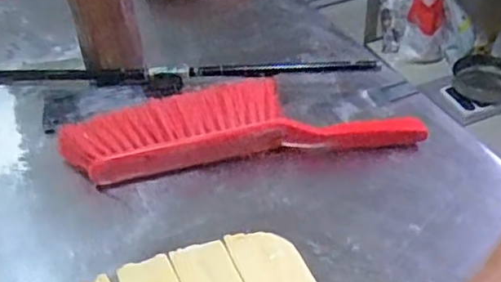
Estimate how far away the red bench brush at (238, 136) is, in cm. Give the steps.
Edges: (66, 164), (413, 118)
Physical span across the line of sight ≈ 38.8 cm
Apparent span = √((413 - 66)² + (164 - 118)²) = 350 px
Focal length ≈ 630 px
Distance from the camera = focal length · physical span / apparent span = 630 · 38.8 / 350 = 69.8 cm
